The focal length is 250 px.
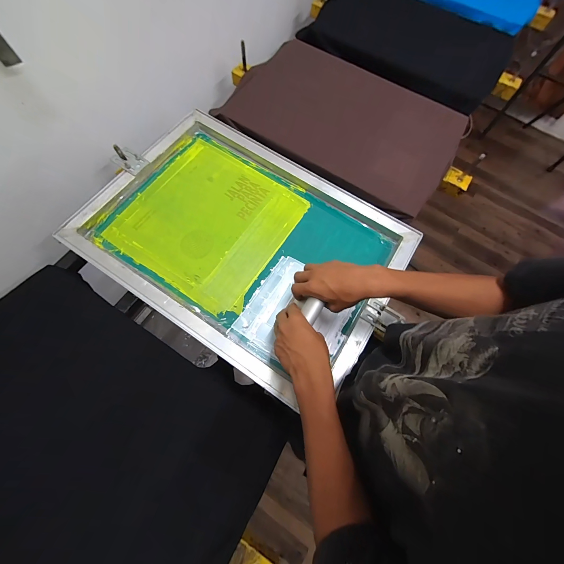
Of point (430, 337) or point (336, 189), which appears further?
point (336, 189)

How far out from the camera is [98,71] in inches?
32.54

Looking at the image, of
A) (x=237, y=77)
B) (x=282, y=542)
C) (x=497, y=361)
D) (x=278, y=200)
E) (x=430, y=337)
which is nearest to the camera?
(x=497, y=361)

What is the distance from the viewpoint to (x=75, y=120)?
809mm

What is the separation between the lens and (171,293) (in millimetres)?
525

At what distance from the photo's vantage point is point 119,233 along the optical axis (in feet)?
1.856

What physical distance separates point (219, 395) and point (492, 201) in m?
2.138

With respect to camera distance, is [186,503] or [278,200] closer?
[186,503]

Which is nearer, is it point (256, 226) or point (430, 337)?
point (430, 337)

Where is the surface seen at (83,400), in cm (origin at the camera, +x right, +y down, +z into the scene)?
(-40.6, 24.2, 51.3)

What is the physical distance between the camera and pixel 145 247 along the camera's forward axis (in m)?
0.559

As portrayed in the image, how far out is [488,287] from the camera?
33.7 centimetres

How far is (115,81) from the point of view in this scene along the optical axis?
860 mm

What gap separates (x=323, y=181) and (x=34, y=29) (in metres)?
0.929

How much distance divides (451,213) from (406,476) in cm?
192.3

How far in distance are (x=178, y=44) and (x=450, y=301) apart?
1196 mm

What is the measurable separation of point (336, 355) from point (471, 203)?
6.061ft

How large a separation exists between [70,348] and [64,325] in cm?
6.1

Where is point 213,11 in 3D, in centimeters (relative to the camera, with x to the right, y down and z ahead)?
(-25.7, -100.4, 93.0)

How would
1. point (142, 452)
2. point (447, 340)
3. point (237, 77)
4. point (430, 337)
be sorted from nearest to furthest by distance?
point (447, 340) < point (430, 337) < point (142, 452) < point (237, 77)

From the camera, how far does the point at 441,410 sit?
20.3 cm

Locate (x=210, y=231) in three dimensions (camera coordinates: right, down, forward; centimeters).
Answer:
(-16.5, -11.7, 57.8)

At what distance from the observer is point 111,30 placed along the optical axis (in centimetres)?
79.5
